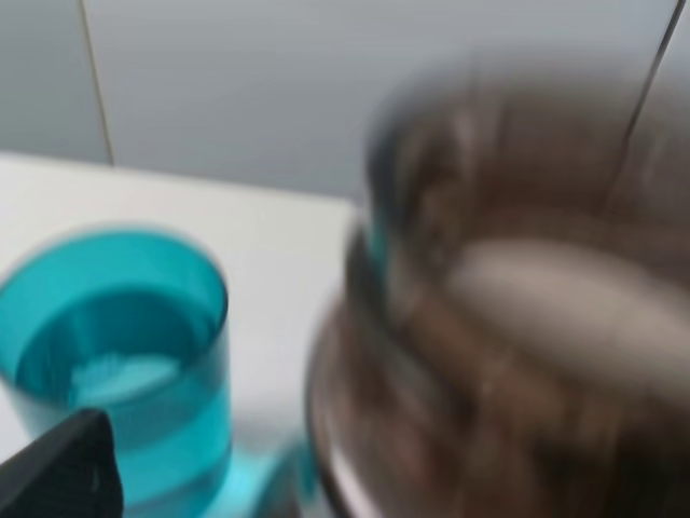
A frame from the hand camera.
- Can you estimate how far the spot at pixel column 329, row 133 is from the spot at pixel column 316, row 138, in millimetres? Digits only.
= 12
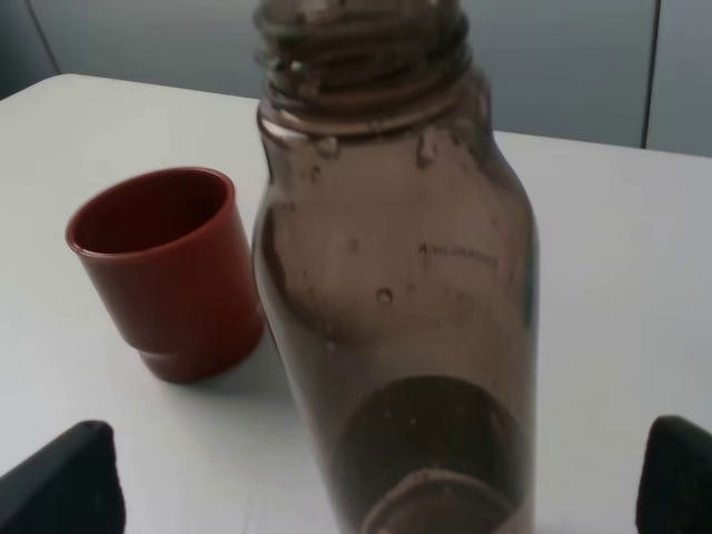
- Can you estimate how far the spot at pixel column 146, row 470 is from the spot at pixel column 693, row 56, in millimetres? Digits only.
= 505
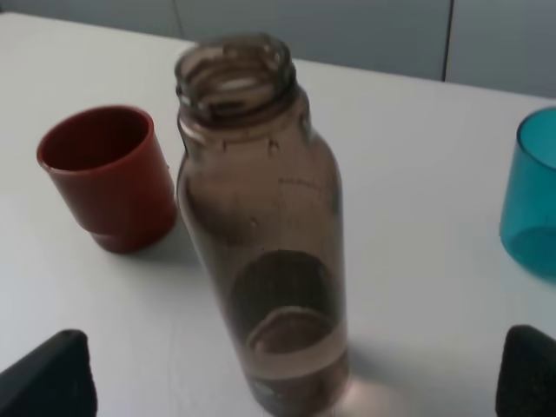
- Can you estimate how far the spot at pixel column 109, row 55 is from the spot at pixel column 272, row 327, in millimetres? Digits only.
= 514
